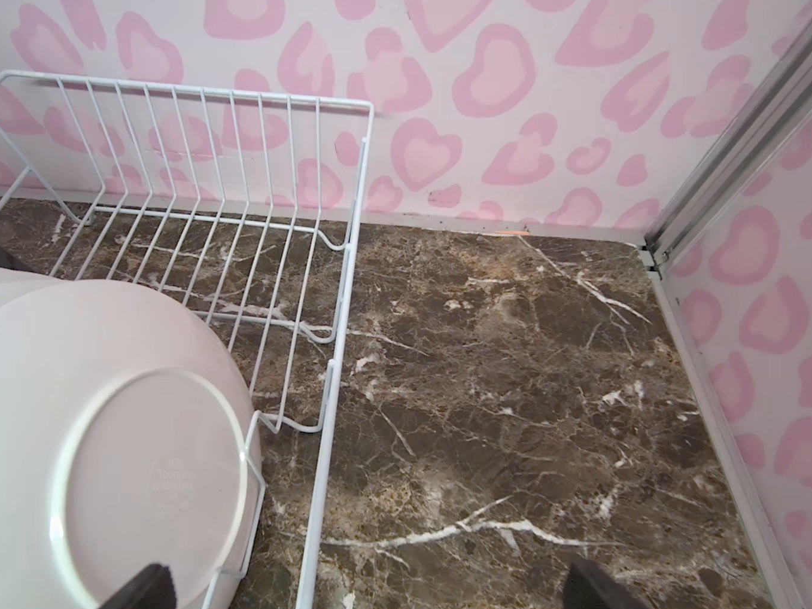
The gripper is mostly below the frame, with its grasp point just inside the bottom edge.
Query: Please say distance from gripper finger tip until the dish rack at (224, 206). Measure in millimetres.
Result: 444 mm
